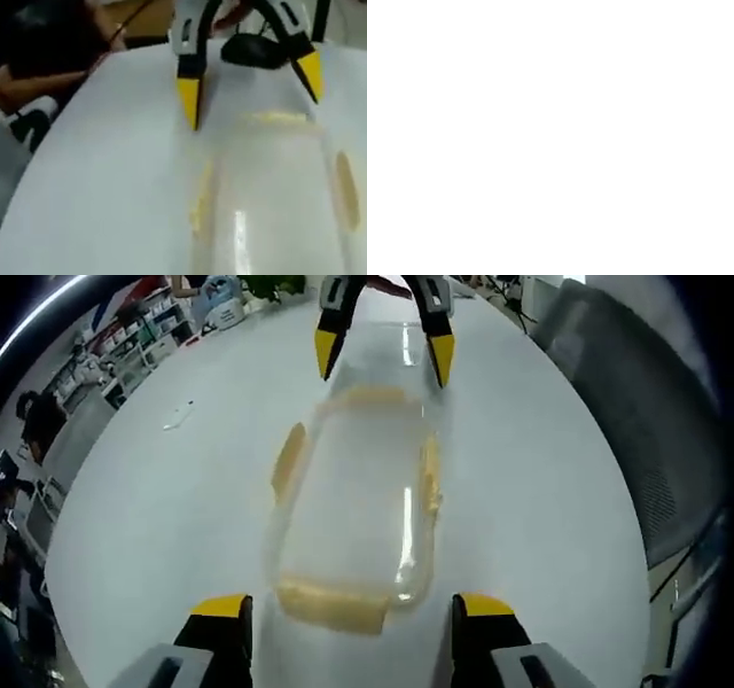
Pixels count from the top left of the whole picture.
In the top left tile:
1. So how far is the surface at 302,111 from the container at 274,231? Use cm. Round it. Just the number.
15
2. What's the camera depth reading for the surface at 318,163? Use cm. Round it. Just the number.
19
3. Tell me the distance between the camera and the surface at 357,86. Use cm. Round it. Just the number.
29
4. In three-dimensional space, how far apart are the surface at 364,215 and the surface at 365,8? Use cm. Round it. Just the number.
548
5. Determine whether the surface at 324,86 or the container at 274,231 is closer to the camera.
container at 274,231
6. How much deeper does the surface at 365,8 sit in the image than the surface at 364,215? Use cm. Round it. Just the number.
353
